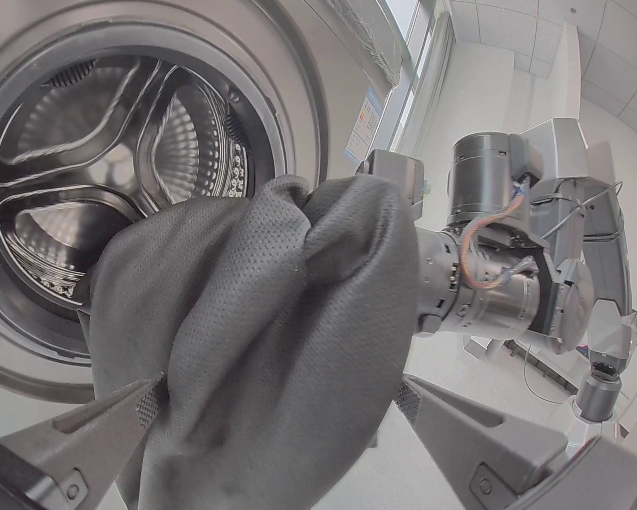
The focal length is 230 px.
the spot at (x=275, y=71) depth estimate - 19 centimeters
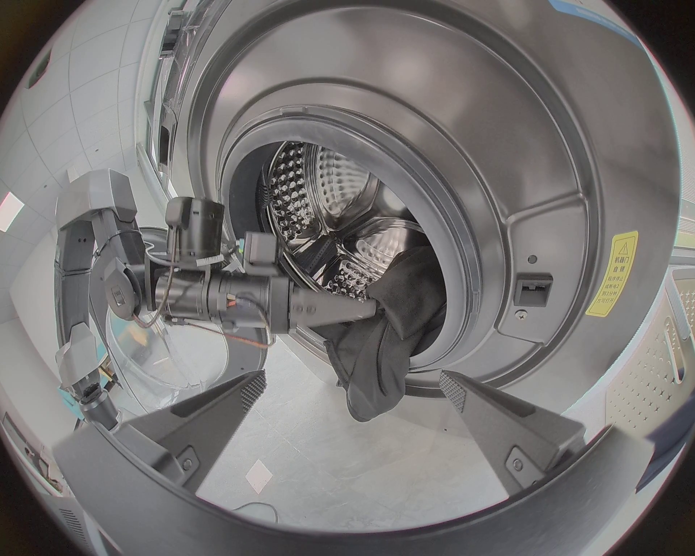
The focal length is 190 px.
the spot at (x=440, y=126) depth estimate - 7 centimeters
